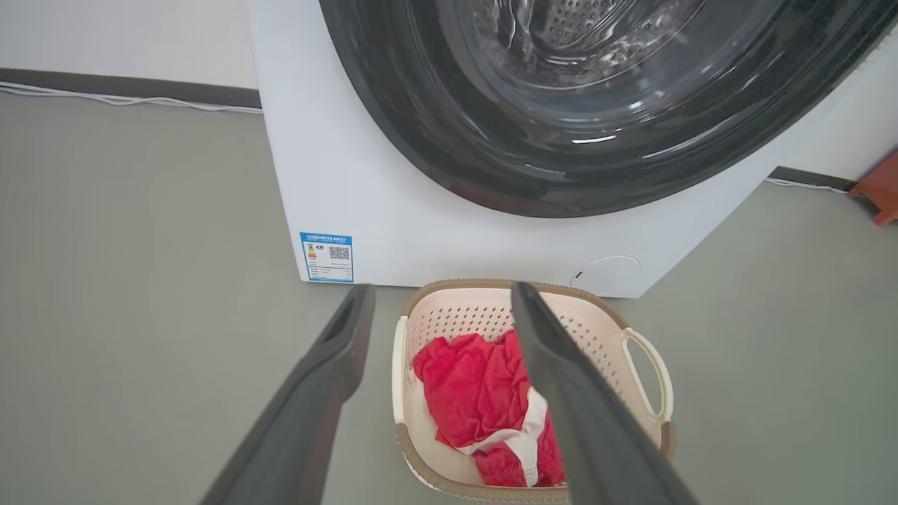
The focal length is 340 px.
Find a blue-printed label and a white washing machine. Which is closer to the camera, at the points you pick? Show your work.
Blue-printed label: pixel (325, 247), depth ≈ 47.6 cm
White washing machine: pixel (522, 139), depth ≈ 35.3 cm
Compare the depths: 35.3 < 47.6
Answer: white washing machine
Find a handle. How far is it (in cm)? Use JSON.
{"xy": [631, 335], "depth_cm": 41.8}
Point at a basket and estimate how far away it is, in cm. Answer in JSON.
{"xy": [457, 307], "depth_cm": 44.8}
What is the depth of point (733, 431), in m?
0.492
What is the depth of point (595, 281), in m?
0.555
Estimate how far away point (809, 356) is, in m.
0.607
